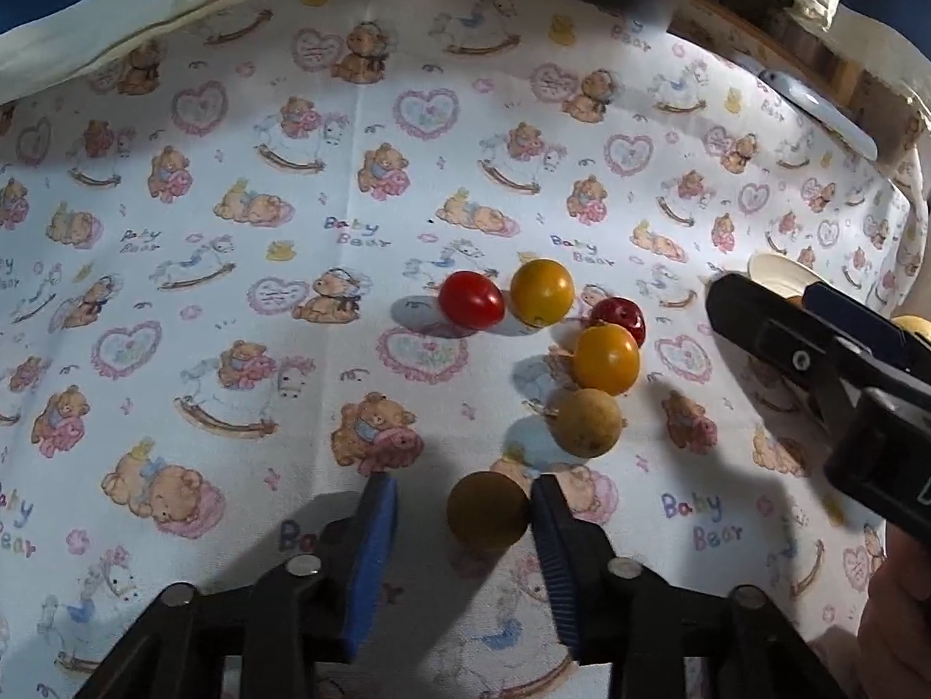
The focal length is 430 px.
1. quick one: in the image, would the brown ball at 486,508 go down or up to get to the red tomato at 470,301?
Up.
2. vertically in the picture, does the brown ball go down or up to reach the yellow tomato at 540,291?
Up.
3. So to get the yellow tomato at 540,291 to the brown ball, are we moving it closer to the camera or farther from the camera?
Closer.
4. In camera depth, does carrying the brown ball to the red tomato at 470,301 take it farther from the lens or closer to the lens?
Farther.
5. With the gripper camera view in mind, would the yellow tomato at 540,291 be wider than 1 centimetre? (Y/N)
Y.
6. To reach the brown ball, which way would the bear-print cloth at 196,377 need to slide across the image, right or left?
Right.
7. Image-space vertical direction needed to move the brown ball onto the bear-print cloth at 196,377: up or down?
Up.
